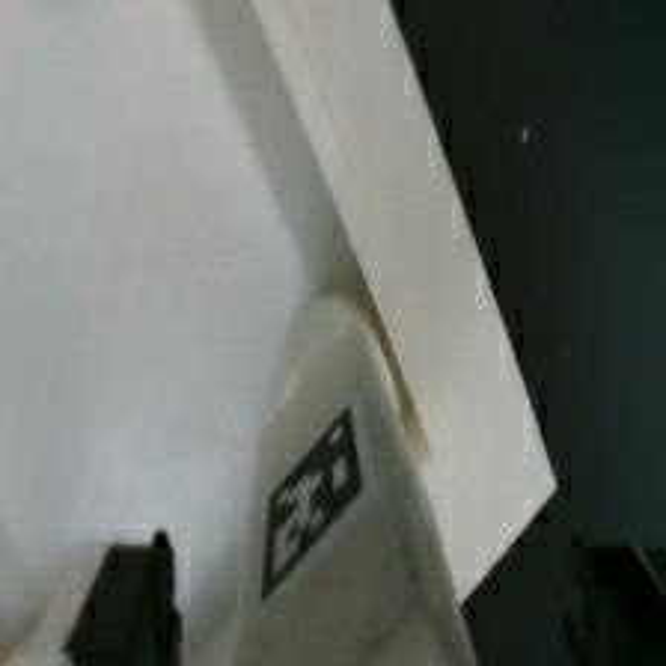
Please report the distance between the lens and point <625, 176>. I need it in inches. It's 6 in away.
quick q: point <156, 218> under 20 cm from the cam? Yes
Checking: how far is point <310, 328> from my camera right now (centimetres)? 13 cm, roughly.
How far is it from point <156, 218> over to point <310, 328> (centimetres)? That's roughly 5 cm.
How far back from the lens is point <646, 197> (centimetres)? Looks like 15 cm.
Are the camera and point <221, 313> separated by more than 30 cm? No
